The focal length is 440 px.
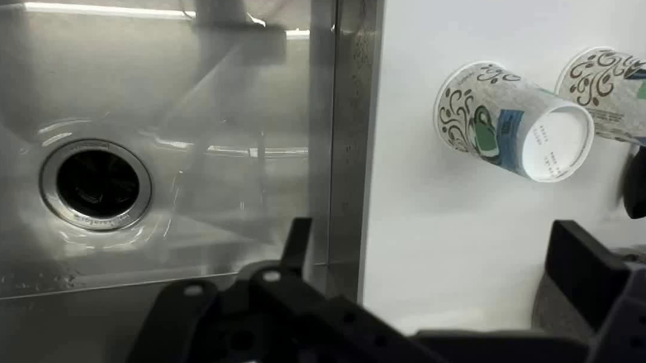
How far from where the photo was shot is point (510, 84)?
35.3 cm

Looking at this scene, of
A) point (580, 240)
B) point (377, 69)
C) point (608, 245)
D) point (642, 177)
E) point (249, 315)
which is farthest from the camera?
point (608, 245)

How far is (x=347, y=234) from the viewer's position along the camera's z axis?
501 mm

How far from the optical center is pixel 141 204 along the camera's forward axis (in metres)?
0.558

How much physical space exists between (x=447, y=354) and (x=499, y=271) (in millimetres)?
462

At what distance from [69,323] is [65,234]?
106mm

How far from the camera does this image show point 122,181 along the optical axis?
54.8 cm

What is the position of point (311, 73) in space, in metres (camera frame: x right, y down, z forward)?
(-0.013, -0.131, 0.533)

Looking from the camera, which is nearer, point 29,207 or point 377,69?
point 377,69

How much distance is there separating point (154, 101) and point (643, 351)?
20.40 inches

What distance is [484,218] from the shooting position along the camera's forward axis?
468 mm

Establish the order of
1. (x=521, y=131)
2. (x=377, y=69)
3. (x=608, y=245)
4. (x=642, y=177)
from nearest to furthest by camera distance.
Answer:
1. (x=521, y=131)
2. (x=377, y=69)
3. (x=642, y=177)
4. (x=608, y=245)

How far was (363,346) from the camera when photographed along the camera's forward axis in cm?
8.2

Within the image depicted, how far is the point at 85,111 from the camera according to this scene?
50.4cm

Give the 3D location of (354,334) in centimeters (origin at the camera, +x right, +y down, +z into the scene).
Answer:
(0.6, 3.0, 8.6)

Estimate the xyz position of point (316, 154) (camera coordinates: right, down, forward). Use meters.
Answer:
(-0.008, -0.036, 0.574)

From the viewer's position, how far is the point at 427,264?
0.474 meters

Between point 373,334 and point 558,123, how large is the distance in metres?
0.295

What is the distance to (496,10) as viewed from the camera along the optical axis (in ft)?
1.245

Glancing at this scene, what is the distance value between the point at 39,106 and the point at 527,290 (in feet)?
1.974

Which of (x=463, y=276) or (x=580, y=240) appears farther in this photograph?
(x=463, y=276)

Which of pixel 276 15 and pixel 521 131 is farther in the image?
pixel 276 15

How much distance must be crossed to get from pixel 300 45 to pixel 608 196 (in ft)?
1.331
